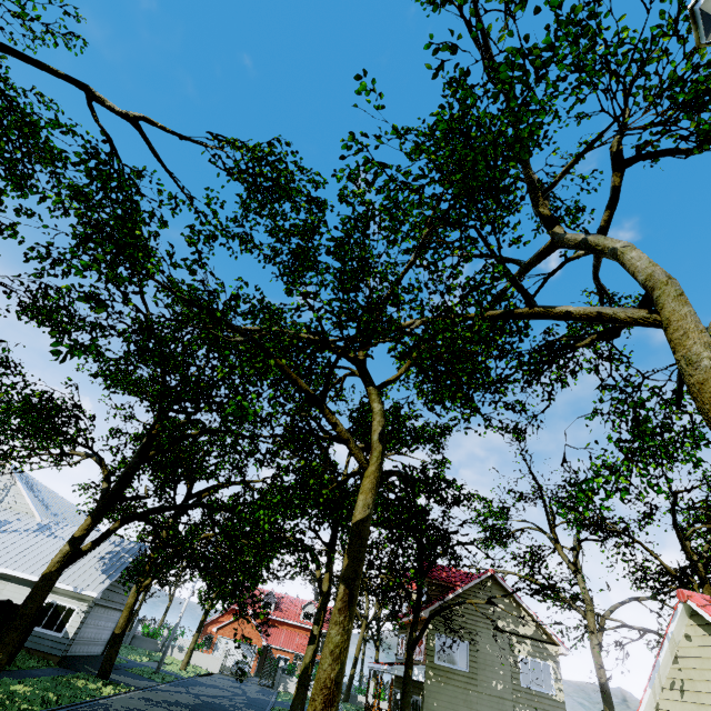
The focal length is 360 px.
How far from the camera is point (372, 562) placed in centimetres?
1953

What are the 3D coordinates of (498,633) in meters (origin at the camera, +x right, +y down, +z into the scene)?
(8.69, 16.94, 21.64)

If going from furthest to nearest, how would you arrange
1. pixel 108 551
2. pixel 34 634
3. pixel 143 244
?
1. pixel 108 551
2. pixel 34 634
3. pixel 143 244

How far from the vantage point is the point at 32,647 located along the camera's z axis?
19250 millimetres

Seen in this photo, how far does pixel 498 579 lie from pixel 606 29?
28.4 meters

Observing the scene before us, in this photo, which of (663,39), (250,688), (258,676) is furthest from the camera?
(258,676)

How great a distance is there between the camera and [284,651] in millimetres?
47312

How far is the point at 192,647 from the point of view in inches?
1251

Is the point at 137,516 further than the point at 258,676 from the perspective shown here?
No

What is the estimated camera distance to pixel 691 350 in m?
8.62

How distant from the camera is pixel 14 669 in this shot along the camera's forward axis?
15734 mm

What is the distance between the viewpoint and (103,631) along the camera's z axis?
23.0m

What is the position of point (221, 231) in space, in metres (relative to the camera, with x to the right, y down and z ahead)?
(-4.89, -4.52, 12.98)

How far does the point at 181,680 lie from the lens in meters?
26.5

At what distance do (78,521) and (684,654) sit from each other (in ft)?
140

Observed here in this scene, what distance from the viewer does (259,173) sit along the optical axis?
1233 centimetres

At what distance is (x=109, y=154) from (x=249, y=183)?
4.06 metres

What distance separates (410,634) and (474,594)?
296 inches

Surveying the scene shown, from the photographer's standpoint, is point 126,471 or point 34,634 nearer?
point 126,471

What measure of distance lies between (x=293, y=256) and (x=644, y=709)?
65.7ft

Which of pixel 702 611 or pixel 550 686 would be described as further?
pixel 550 686

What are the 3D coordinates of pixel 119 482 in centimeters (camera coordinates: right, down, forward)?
(-960, 517, 1445)

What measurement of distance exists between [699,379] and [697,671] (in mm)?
8909
